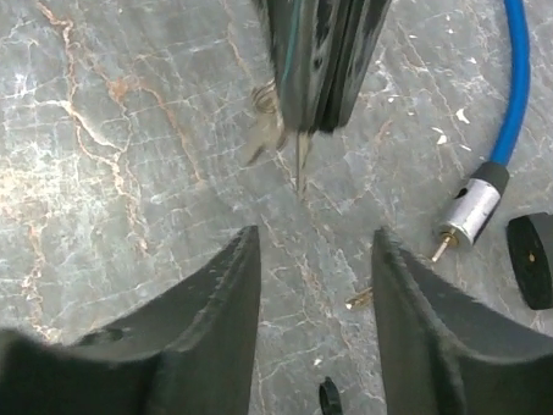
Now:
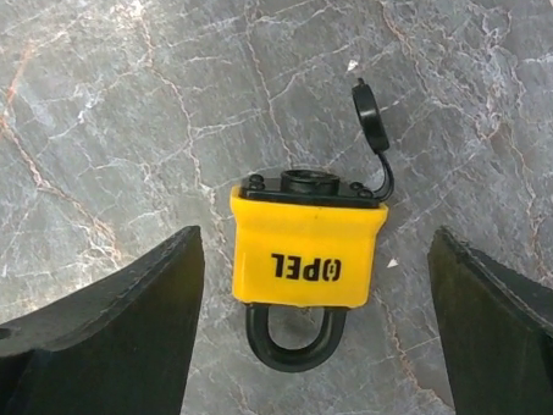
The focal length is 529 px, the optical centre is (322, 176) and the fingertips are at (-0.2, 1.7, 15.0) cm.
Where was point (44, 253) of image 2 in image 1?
out of view
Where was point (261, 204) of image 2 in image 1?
out of view
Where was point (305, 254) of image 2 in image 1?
out of view
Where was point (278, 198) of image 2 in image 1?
out of view
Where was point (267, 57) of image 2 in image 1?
[263, 349]
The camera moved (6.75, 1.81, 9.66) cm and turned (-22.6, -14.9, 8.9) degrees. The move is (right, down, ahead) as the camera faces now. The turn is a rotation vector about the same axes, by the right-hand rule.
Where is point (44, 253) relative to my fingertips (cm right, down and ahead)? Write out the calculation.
Match in image 1: out of view, so can't triangulate
Depth ≈ 18.7 cm
Right of the camera = (x − centre x) × depth ÷ focal length = (44 − 322) × 18.7 ÷ 529 = -9.8 cm
Down from the camera = (y − centre y) × depth ÷ focal length = (253 − 176) × 18.7 ÷ 529 = 2.7 cm
Offset = (right, down, depth) − fingertips = (-9.8, 2.7, 18.7) − (-0.2, 1.7, 15.0) = (-9.6, 1.0, 3.7) cm
Between the fingers? no
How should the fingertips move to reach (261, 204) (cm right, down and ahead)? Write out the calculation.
Match in image 1: out of view, so can't triangulate
Depth ≈ 15.9 cm
Right of the camera = (x − centre x) × depth ÷ focal length = (261 − 322) × 15.9 ÷ 529 = -1.8 cm
Down from the camera = (y − centre y) × depth ÷ focal length = (204 − 176) × 15.9 ÷ 529 = 0.8 cm
Offset = (right, down, depth) − fingertips = (-1.8, 0.8, 15.9) − (-0.2, 1.7, 15.0) = (-1.6, -0.9, 0.9) cm
Between the fingers? maybe
